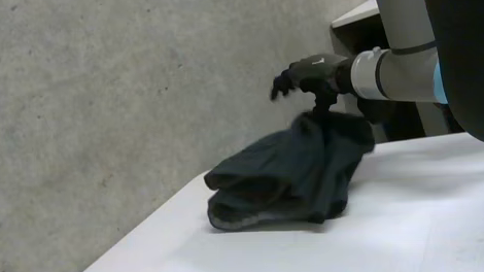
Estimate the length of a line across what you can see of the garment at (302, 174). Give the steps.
Actual size ≈ 27.4 cm
Opposite edges: (216, 228), (371, 132)
Size in pixels = sqrt((371 - 216)^2 + (228 - 132)^2) = 182 px
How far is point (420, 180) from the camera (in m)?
0.541
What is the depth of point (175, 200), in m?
0.815
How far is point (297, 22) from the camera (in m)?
1.480
